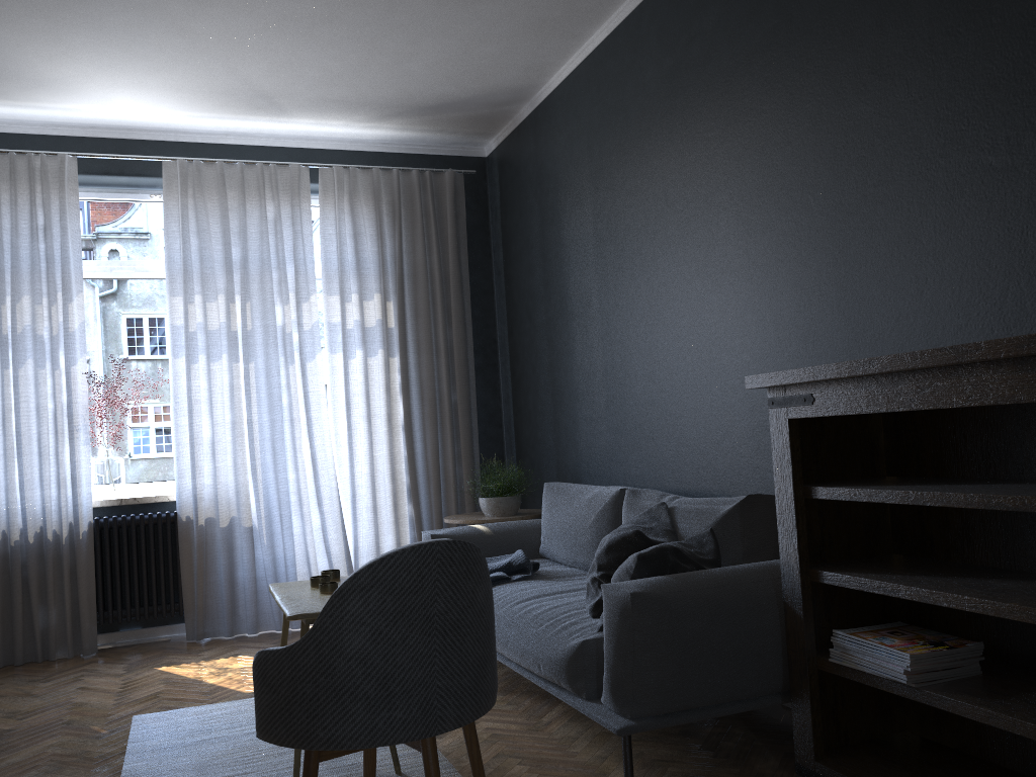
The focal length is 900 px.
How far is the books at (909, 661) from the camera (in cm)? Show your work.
Edge pixels: (834, 650), (982, 652)
Physical span ~ 38.5 cm
Span in the image = sqrt((982 - 834)**2 + (652 - 650)**2) = 148 px
Depth = focal length * physical span / span in the image = 900 * 38.5 / 148 = 234.1 cm
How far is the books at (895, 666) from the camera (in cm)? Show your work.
Edge pixels: (830, 650), (980, 660)
Physical span ~ 39.3 cm
Span in the image = sqrt((980 - 830)**2 + (660 - 650)**2) = 150 px
Depth = focal length * physical span / span in the image = 900 * 39.3 / 150 = 235.8 cm
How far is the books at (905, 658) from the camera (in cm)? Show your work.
Edge pixels: (833, 654), (981, 654)
Physical span ~ 38.7 cm
Span in the image = 981 - 833 = 148 px
Depth = focal length * physical span / span in the image = 900 * 38.7 / 148 = 235.3 cm
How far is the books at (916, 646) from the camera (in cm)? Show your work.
Edge pixels: (834, 629), (978, 657)
Physical span ~ 38.2 cm
Span in the image = sqrt((978 - 834)**2 + (657 - 629)**2) = 147 px
Depth = focal length * physical span / span in the image = 900 * 38.2 / 147 = 233.9 cm
